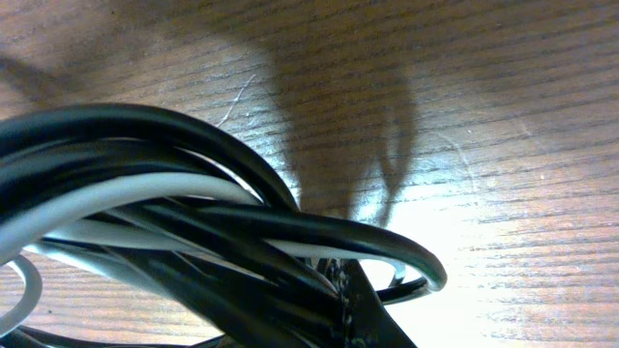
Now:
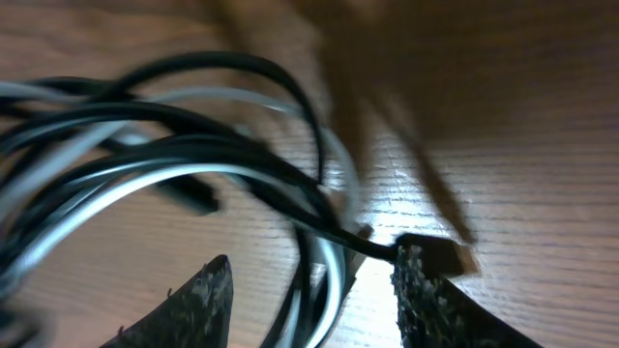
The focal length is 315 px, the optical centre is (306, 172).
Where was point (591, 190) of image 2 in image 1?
[531, 94]
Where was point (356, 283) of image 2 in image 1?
hidden
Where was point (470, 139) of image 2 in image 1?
[368, 48]
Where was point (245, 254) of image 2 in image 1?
hidden
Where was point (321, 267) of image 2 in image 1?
hidden
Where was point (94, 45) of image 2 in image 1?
out of view
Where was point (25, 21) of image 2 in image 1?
out of view
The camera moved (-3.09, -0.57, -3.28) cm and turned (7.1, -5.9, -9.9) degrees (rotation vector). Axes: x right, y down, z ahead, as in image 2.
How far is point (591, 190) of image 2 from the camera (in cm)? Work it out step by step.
Same point in image 1: (531, 94)
Lens distortion: small
With the camera's turn undone = (531, 94) rotated by (-7.1, 5.9, 9.9) degrees = (587, 174)
Disparity in y = 174 - 190 = -16 px
Pixels from centre = 174 - 172 = 2 px
Depth = (focal length × move down - pixels from centre × move ahead) / disparity = (315 × (-0.57) - 2 × (-3.28)) / (-16) = (-179.55 - (-6.56)) / (-16) = -172.99 / (-16) = 10.8 cm
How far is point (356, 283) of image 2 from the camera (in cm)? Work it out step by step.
Same point in image 1: hidden, so can't triangulate
Depth ≈ 14.8 cm
